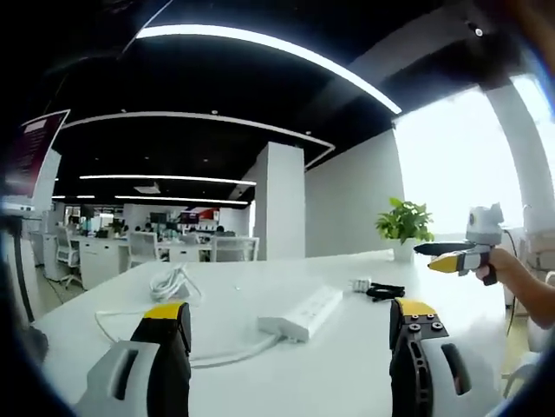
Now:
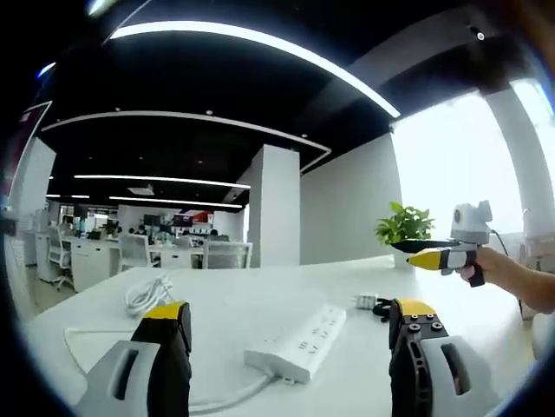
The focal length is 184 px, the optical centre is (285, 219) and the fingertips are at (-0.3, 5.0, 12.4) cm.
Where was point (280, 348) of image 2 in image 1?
[285, 314]
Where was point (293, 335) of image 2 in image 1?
[296, 306]
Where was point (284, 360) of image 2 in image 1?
[288, 321]
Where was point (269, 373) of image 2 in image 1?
[277, 333]
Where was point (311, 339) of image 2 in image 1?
[311, 309]
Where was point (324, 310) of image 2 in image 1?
[324, 290]
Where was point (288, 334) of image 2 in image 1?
[292, 305]
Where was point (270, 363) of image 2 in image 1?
[278, 325]
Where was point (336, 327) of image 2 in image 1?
[333, 301]
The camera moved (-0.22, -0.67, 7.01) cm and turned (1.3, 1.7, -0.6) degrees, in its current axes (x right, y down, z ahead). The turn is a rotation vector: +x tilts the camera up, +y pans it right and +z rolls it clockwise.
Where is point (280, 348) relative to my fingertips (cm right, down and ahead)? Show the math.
Same point in image 1: (285, 314)
Lens distortion: too large to triangulate
Depth ≈ 18.6 cm
Right of the camera ≈ -0.6 cm
Down from the camera ≈ 15.8 cm
From the fingertips = (right, down, depth) - fingertips = (-0.6, 15.8, 18.6) - (-0.3, 5.0, 12.4) = (-0.3, 10.8, 6.2) cm
Between the fingers? no
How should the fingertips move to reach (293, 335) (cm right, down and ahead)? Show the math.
Same point in image 1: (296, 306)
Lens distortion: too large to triangulate
Depth ≈ 22.9 cm
Right of the camera ≈ 1.1 cm
Down from the camera ≈ 16.8 cm
From the fingertips = (right, down, depth) - fingertips = (1.1, 16.8, 22.9) - (-0.3, 5.0, 12.4) = (1.4, 11.8, 10.5) cm
Between the fingers? no
